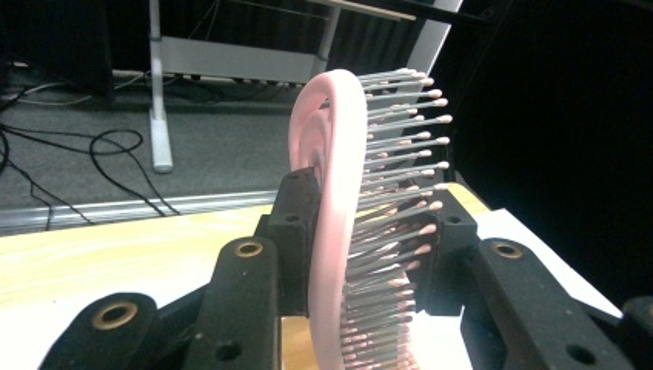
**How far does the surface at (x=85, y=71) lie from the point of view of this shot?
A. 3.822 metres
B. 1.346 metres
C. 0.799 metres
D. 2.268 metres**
B

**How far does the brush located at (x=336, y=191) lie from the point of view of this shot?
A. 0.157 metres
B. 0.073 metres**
B

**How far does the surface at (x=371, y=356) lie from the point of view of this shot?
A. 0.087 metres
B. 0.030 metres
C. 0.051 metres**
A

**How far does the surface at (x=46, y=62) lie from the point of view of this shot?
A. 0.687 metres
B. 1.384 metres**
B

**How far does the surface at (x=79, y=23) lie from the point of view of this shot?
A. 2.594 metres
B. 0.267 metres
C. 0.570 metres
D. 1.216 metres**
D

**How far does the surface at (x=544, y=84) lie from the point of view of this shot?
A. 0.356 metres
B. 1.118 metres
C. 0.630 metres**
B

